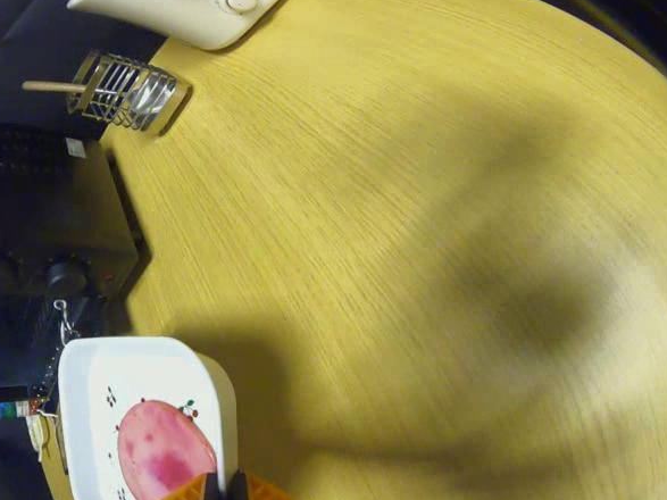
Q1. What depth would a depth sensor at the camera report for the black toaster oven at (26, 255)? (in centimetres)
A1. It's 21.3 cm away.

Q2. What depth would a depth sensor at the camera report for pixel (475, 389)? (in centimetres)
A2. It's 16.4 cm away.

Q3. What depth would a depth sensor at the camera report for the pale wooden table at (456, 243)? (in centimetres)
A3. It's 18.3 cm away.

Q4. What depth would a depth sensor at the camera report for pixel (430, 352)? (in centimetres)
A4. It's 17.9 cm away.

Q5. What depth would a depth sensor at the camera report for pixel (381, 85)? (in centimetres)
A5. It's 21.8 cm away.

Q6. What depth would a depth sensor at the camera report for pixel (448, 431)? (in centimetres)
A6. It's 16.4 cm away.

